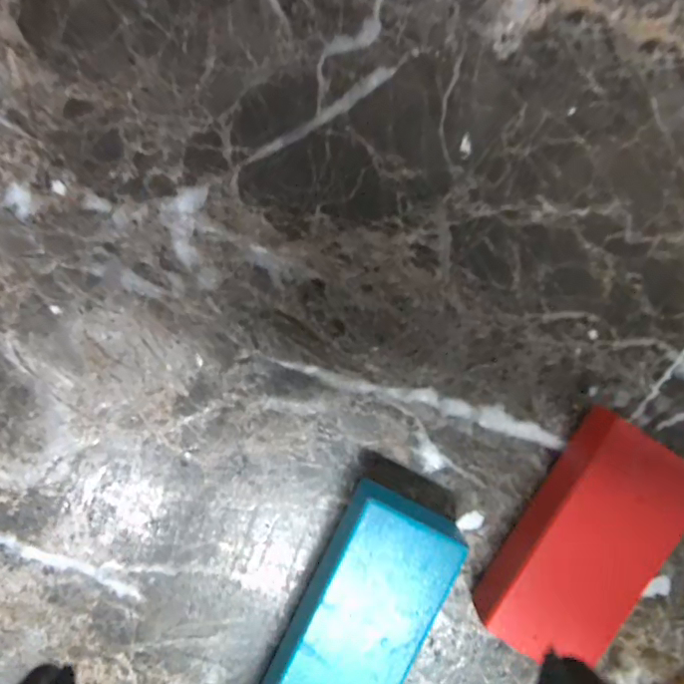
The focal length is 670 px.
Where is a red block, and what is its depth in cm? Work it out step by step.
Pixel: (595, 536)
Edges: (519, 650), (656, 442)
Size in the image = √((656 − 519)² + (650 − 442)²) = 249 px
Actual size ≈ 6.0 cm
Distance from the camera = focal length × actual size / size in the image = 670 × 6.0 / 249 = 16.1 cm
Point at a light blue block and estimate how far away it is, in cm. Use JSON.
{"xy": [389, 565], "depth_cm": 16.8}
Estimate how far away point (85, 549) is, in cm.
18.3
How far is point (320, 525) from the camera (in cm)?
18.3
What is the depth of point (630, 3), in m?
0.168
